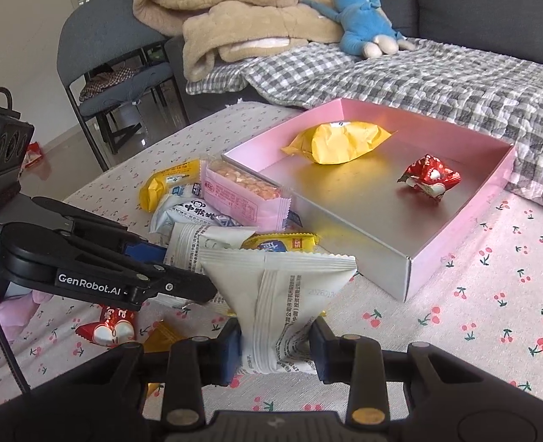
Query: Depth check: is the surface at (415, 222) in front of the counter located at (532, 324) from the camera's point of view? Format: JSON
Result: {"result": false}
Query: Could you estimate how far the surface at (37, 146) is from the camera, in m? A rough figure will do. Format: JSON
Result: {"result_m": 2.73}
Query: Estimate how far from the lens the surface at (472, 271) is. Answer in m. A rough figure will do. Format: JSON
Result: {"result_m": 0.20}
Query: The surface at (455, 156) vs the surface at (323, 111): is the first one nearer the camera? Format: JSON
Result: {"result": true}
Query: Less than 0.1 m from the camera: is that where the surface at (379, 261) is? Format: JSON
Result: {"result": false}
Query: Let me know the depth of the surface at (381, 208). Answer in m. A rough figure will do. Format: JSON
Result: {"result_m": 0.28}
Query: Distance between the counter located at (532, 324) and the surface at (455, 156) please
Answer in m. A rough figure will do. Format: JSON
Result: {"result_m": 0.21}
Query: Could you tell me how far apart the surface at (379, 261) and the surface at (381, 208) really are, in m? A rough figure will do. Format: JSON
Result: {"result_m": 0.10}
